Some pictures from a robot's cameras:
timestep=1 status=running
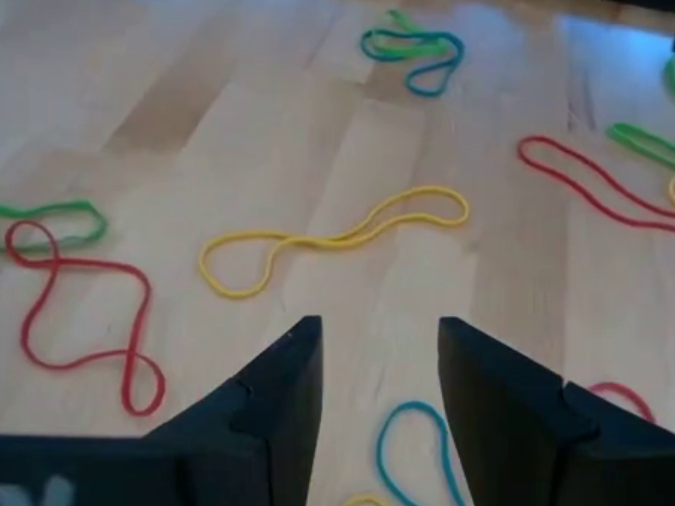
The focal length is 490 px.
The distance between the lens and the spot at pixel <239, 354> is 22.4cm.
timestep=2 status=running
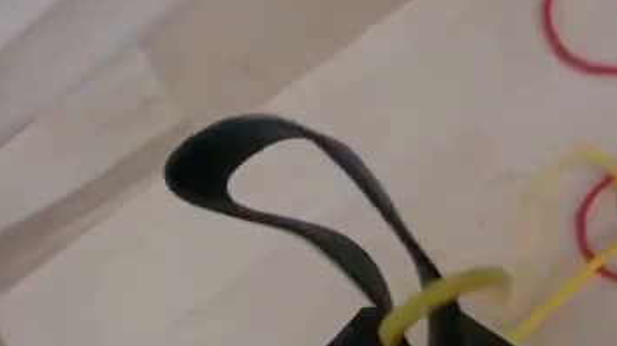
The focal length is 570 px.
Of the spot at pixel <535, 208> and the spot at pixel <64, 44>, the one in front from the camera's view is the spot at pixel <535, 208>.
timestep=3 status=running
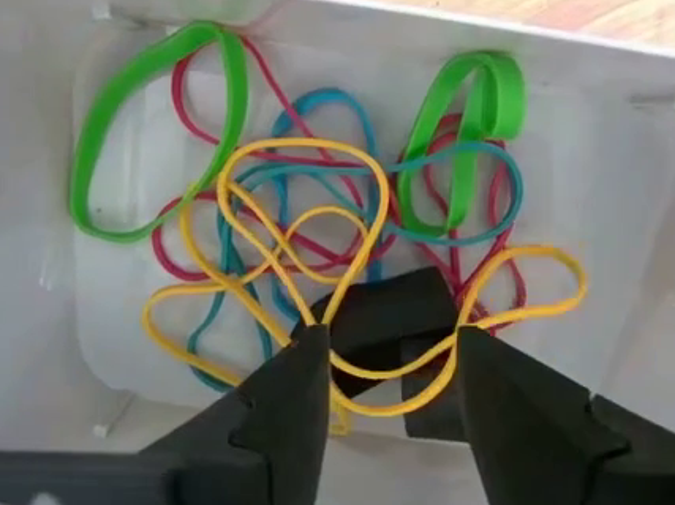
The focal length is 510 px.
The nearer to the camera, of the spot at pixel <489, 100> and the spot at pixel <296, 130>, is the spot at pixel <489, 100>.
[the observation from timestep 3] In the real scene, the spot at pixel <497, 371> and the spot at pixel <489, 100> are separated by 6.3cm, point to point.
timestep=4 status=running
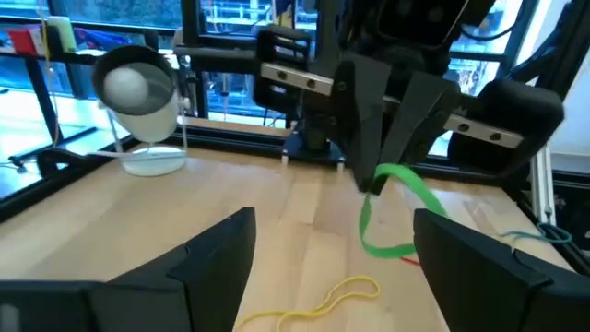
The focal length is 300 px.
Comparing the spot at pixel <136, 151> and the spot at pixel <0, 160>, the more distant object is the spot at pixel <0, 160>.
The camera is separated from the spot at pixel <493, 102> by 17.9cm.
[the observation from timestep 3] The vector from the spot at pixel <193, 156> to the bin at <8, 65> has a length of 5.0cm.
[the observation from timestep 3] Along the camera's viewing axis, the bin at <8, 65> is 12.1cm out.
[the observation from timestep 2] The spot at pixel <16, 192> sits 21.6cm from the camera.
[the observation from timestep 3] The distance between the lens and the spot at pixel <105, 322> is 16.9cm.
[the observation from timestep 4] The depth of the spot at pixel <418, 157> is 19.5cm.
